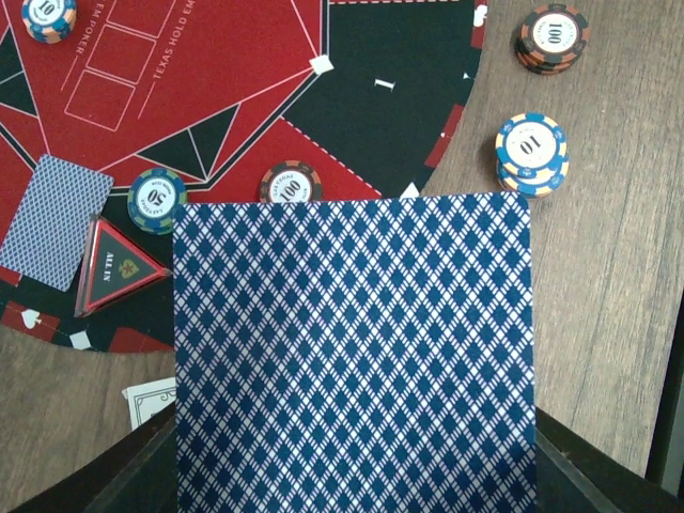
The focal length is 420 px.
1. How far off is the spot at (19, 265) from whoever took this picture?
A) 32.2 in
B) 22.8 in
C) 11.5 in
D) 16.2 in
C) 11.5 in
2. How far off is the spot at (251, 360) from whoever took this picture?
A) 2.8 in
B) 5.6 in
A) 2.8 in
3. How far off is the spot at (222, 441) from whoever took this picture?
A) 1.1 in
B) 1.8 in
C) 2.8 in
C) 2.8 in
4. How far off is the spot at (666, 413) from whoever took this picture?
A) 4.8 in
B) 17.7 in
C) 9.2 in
C) 9.2 in
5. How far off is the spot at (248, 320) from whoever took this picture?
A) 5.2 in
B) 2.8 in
B) 2.8 in
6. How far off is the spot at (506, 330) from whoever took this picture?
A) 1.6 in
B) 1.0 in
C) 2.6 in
C) 2.6 in
